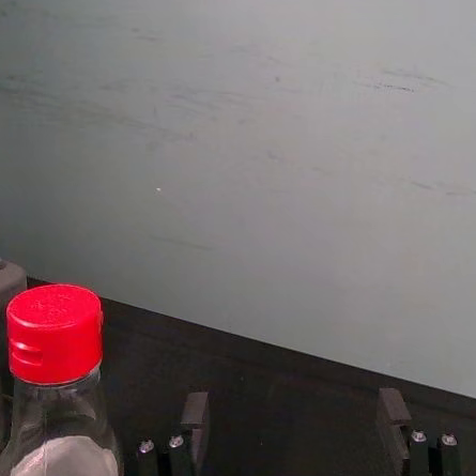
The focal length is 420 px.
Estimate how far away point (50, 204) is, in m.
0.775
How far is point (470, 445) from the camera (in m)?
0.344
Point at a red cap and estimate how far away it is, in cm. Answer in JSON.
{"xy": [55, 320], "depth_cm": 13.2}
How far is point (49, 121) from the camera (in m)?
0.718
